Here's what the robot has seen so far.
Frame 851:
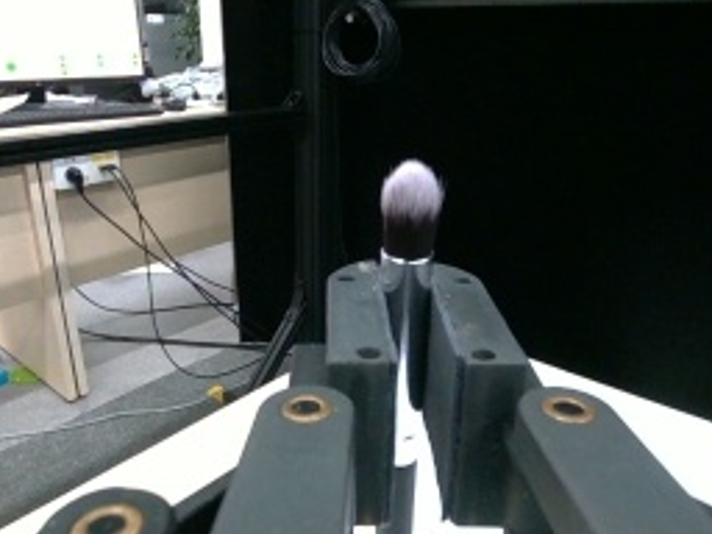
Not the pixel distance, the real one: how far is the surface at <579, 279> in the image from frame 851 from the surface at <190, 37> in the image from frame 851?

11.1 feet.

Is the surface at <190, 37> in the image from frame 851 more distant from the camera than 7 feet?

Yes.

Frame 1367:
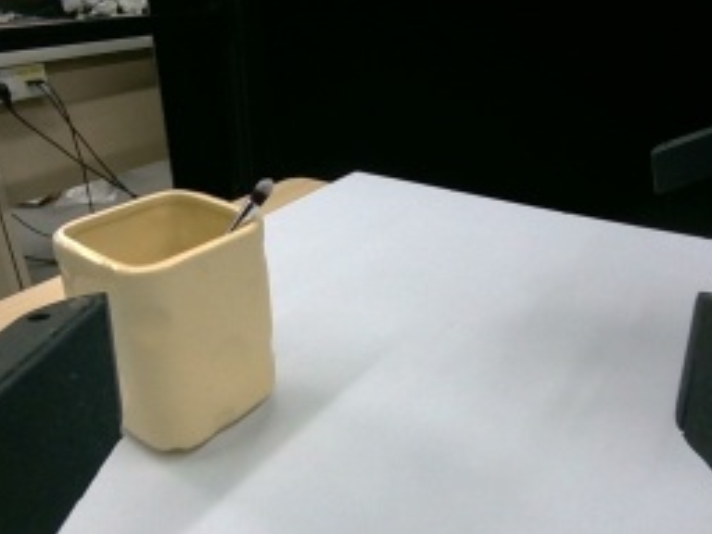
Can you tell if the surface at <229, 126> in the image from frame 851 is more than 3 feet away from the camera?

Yes.

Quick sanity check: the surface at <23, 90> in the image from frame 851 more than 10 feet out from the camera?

No.

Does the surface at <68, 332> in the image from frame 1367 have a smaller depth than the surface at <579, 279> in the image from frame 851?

Yes.

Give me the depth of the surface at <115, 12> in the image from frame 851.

5.6 feet.

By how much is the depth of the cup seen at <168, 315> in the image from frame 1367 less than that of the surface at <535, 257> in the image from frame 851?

3.1 feet.

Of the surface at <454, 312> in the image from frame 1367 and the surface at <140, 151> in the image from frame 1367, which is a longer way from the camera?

The surface at <140, 151> in the image from frame 1367.

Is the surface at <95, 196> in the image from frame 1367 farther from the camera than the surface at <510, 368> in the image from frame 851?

Yes.

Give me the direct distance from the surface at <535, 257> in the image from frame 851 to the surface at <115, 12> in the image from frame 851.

4.4 feet.

